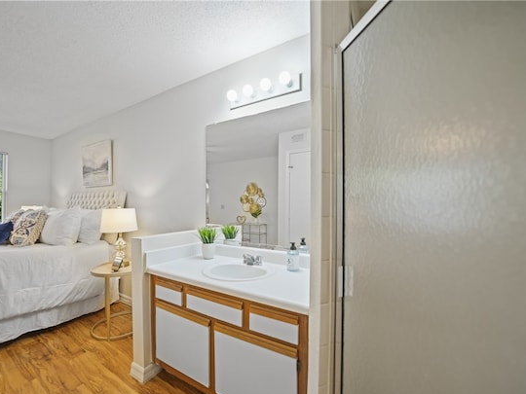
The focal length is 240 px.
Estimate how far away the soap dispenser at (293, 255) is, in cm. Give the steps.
Edges: (293, 242), (293, 271)
Real size ≈ 19.0 cm
Size in pixels = 271 - 242 = 29 px
Depth = focal length × real size / size in pixels = 240 × 19.0 / 29 = 157.2 cm
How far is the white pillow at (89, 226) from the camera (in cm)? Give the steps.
Edges: (89, 209), (89, 244)
Real size ≈ 38.8 cm
Size in pixels = 244 - 209 = 35 px
Depth = focal length × real size / size in pixels = 240 × 38.8 / 35 = 266.1 cm
